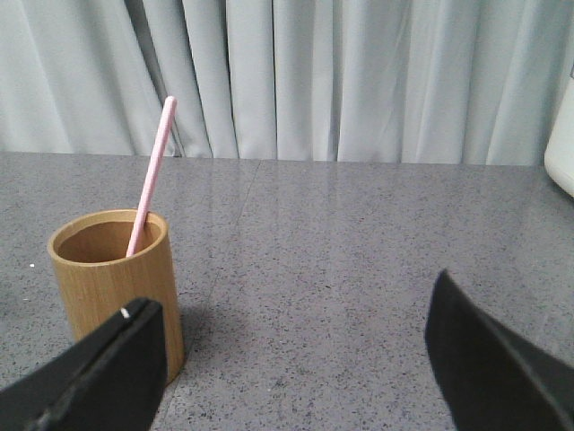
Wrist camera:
From the camera's viewpoint, the closer of the point at (570, 338) and the point at (500, 384) is the point at (500, 384).
Along the camera's viewing axis, the point at (536, 171) is seventy-five centimetres out.
A straight line from the point at (500, 384) to the point at (570, 338) would be forty-one centimetres long.
The distance from the camera to the point at (326, 181) is seventy-one centimetres.
The distance separating the point at (537, 382) and the point at (326, 181) is roughly sixty-five centimetres.
The distance between the lens and the point at (203, 411) is thirty-four centimetres.
The depth at the point at (92, 239) is thirty-five centimetres.
The point at (537, 382) has a depth from the camera of seven centimetres.
